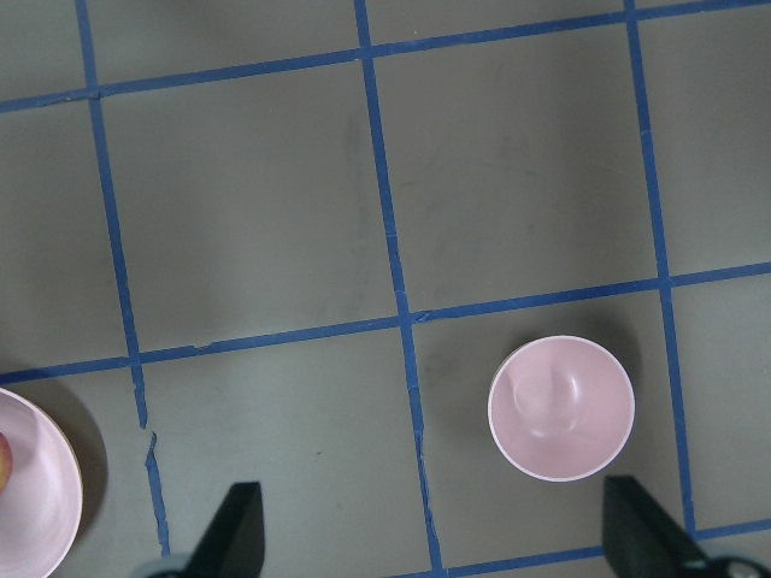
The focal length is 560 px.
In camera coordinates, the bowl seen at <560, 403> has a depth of 50.4 cm.
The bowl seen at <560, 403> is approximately 11.7 cm in width.
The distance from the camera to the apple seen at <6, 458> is 48.2 cm.
